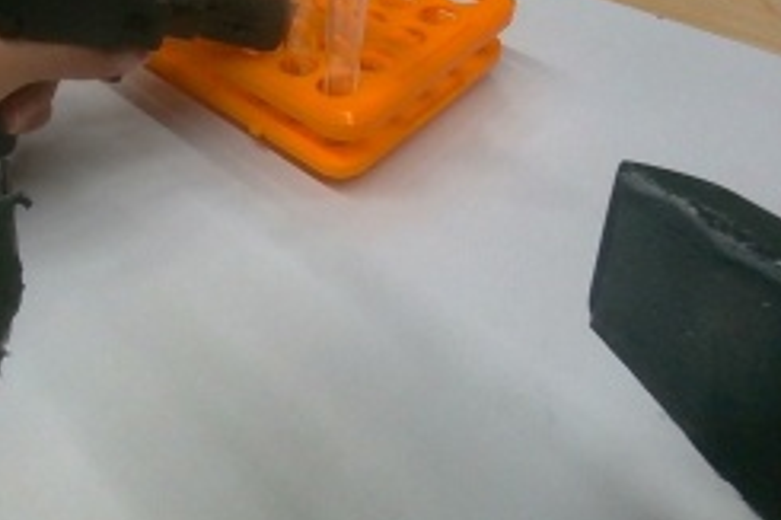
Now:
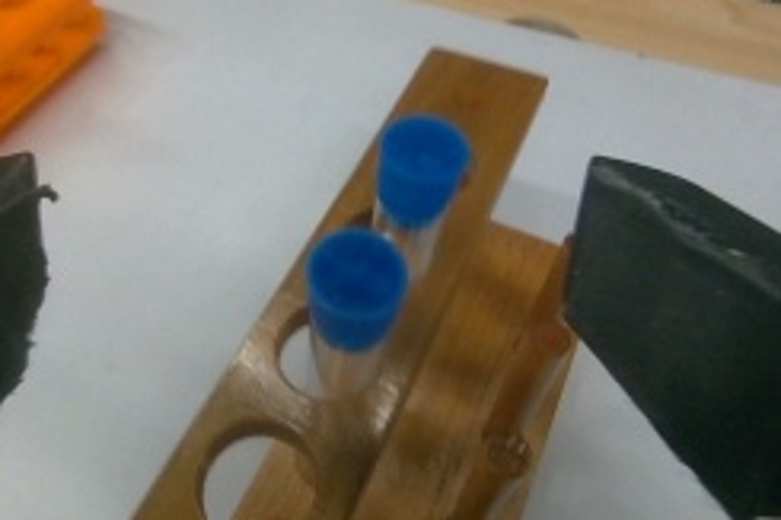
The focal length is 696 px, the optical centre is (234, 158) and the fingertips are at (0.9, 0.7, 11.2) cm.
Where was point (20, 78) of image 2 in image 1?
[429, 95]
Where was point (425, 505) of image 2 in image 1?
out of view
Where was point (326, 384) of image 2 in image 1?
out of view
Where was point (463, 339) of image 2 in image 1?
out of view
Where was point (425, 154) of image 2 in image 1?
out of view
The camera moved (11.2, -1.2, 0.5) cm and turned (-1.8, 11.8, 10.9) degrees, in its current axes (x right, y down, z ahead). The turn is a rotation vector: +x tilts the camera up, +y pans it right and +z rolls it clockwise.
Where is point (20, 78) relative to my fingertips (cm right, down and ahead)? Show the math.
Match in image 1: (429, 95)
Lens distortion: small
Corrected for the turn = (429, 95) rotated by (1.8, -11.8, -10.9) degrees = (265, 54)
Disparity in x = 265 - 20 = 245 px
Pixels from centre = 265 - 234 = 31 px
Depth = (focal length * move right - pixels from centre * move ahead) / disparity = (696 * 11.2 - 31 * 0.5) / 245 = (7795.2 - 15.5) / 245 = 7779.7 / 245 = 31.8 cm
Right of the camera = (x - centre x) * depth / focal length = (20 - 234) * 31.8 / 696 = -9.8 cm
Down from the camera = (y - centre y) * depth / focal length = (78 - 158) * 31.8 / 696 = -3.7 cm
From the fingertips = (right, down, depth) - fingertips = (-9.8, -3.7, 31.8) - (0.9, 0.7, 11.2) = (-10.7, -4.4, 20.6) cm
Between the fingers? no
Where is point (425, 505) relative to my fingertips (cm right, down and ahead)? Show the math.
Match in image 1: out of view, so can't triangulate
Depth by eye: about 18.7 cm
Right of the camera = (x - centre x) * depth / focal length = (425 - 234) * 18.7 / 696 = 5.1 cm
Down from the camera = (y - centre y) * depth / focal length = (505 - 158) * 18.7 / 696 = 9.3 cm
From the fingertips = (right, down, depth) - fingertips = (5.1, 9.3, 18.7) - (0.9, 0.7, 11.2) = (4.2, 8.6, 7.5) cm
Between the fingers? no
